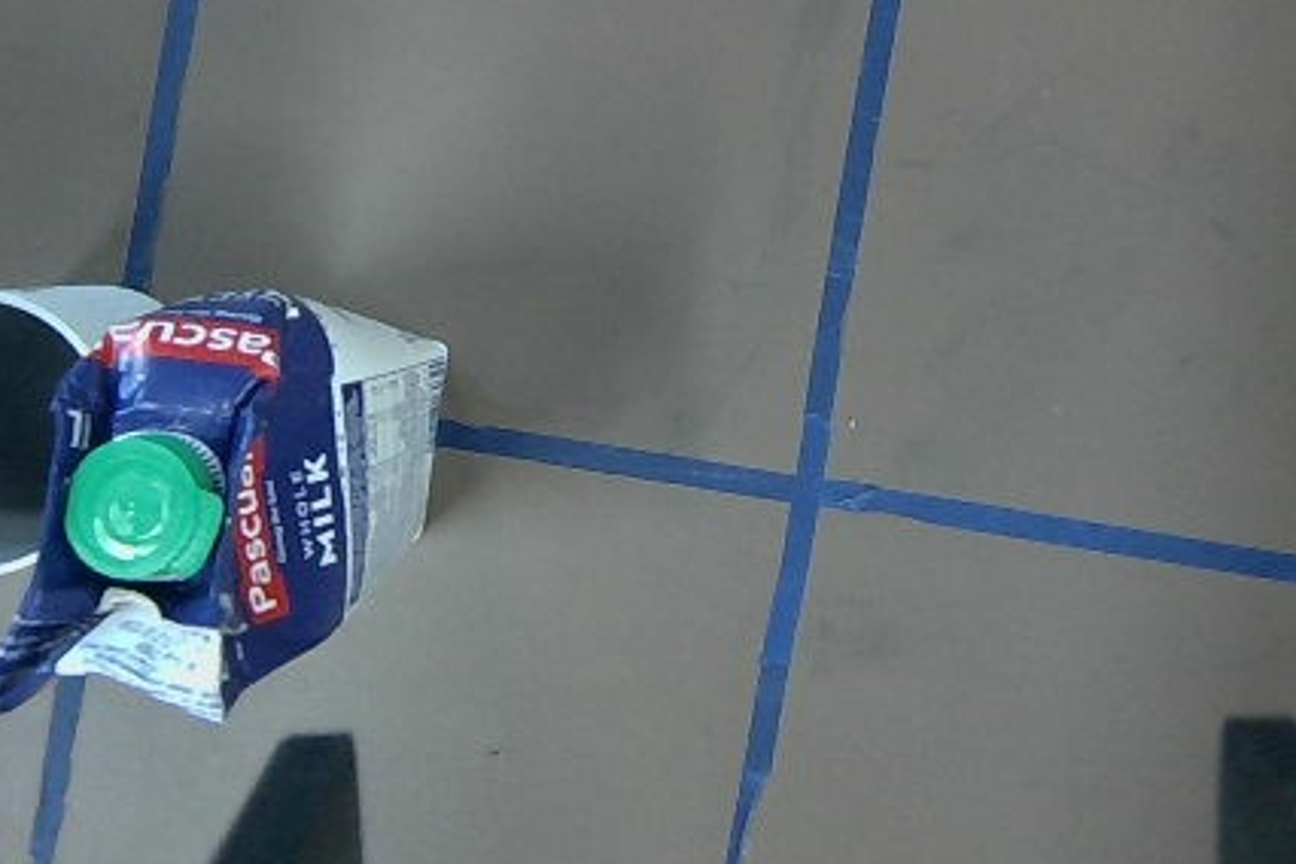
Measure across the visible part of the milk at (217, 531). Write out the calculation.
Physical size ≈ 9.1 cm
Edges: (169, 702), (285, 295)
Size in the image = √((285 - 169)² + (702 - 295)²) = 423 px
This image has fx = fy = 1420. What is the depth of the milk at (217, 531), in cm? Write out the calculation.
Depth = focal length · physical size / size in the image = 1420 · 9.1 / 423 = 30.5 cm
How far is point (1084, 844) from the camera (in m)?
0.499
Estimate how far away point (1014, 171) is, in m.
0.494
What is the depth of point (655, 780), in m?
0.498
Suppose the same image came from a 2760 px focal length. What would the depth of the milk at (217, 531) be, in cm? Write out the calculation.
Depth = focal length · physical size / size in the image = 2760 · 9.1 / 423 = 59.4 cm
